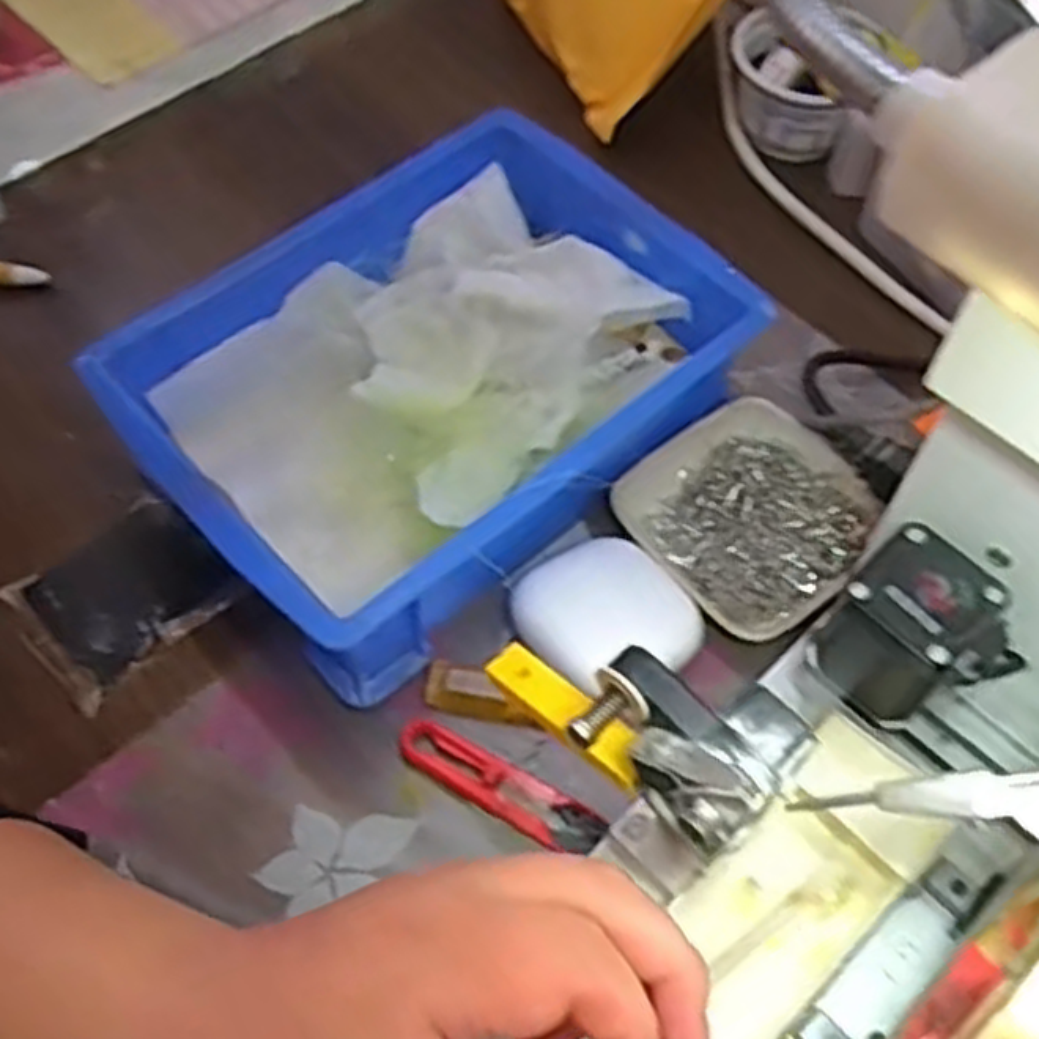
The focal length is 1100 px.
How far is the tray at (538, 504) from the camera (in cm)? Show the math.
Endpoints: (211, 545), (628, 186)
Physical span ≈ 24.8 cm
Span in the image = √((628 - 211)² + (545 - 186)²) = 550 px
Distance from the camera = focal length × physical span / span in the image = 1100 × 24.8 / 550 = 49.6 cm
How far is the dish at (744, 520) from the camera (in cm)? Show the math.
Endpoints: (674, 435), (832, 598)
Physical span ≈ 10.0 cm
Span in the image = √((832 - 674)² + (598 - 435)²) = 227 px
Distance from the camera = focal length × physical span / span in the image = 1100 × 10.0 / 227 = 48.5 cm
